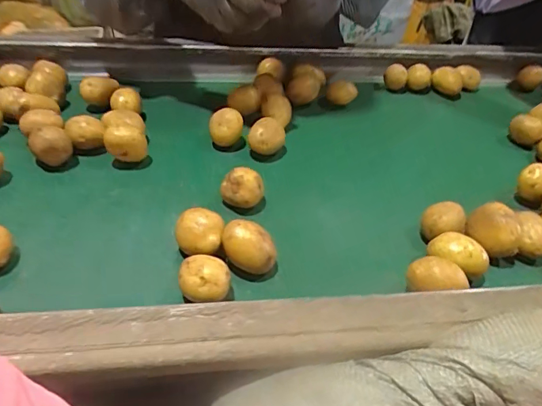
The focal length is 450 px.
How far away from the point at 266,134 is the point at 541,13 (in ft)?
2.193

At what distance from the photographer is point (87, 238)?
49.7cm

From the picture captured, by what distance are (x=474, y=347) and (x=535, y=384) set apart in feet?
0.134

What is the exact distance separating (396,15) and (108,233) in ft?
5.525

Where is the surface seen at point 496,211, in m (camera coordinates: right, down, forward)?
(0.230, 0.009, 0.463)

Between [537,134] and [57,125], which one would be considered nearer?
[57,125]

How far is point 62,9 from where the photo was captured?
8.286 feet

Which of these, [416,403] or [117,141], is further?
[117,141]

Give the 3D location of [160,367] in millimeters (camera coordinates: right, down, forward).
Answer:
(-76, 113, 312)

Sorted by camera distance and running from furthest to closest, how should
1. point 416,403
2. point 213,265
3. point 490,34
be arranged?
point 490,34 → point 213,265 → point 416,403

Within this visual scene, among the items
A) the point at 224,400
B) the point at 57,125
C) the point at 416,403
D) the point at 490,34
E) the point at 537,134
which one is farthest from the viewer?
the point at 490,34

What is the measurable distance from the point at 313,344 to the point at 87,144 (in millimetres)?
380

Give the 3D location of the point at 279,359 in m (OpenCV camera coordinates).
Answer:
(0.006, 0.113, 0.327)

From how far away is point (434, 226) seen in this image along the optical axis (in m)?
0.473

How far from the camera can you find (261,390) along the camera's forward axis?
321mm

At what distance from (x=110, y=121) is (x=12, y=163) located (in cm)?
12.2

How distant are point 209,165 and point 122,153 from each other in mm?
109

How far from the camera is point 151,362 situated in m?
0.311

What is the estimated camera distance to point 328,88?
75.0 cm

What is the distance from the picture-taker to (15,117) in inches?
22.17

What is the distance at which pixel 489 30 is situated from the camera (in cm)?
89.4

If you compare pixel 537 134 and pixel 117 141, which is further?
pixel 537 134

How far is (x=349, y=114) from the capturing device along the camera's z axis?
2.328ft
